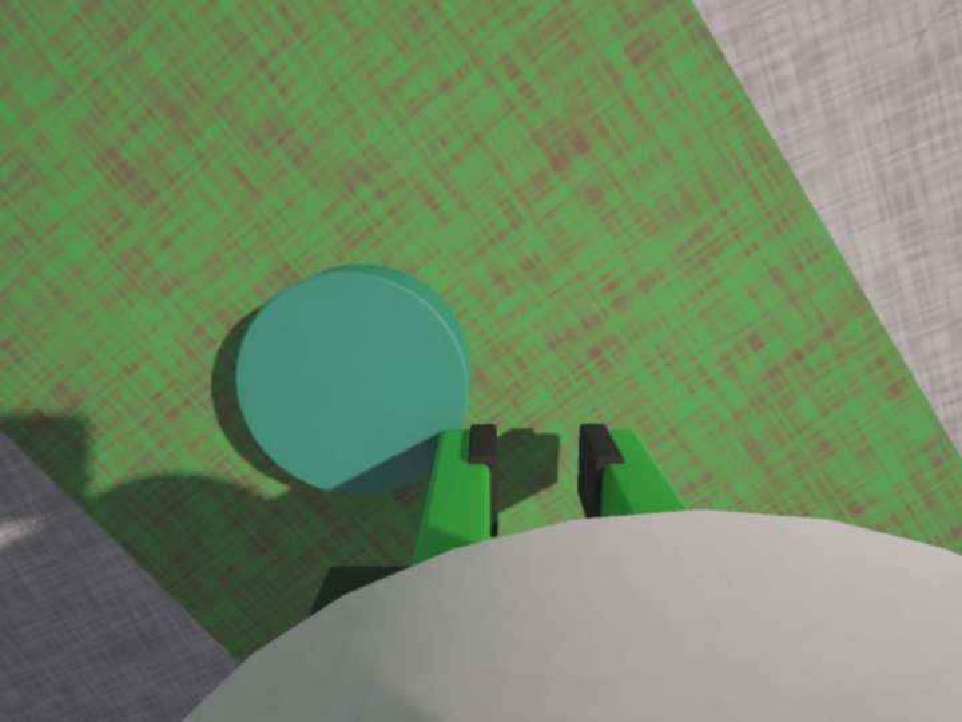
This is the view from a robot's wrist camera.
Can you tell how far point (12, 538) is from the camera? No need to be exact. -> roughly 18 cm
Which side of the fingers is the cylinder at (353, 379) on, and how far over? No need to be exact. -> left by 4 cm
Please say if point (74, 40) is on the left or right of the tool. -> left
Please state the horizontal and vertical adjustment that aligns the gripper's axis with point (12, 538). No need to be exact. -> left by 15 cm, down by 4 cm
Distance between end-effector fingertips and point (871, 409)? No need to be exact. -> roughly 10 cm
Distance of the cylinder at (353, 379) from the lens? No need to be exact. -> roughly 14 cm
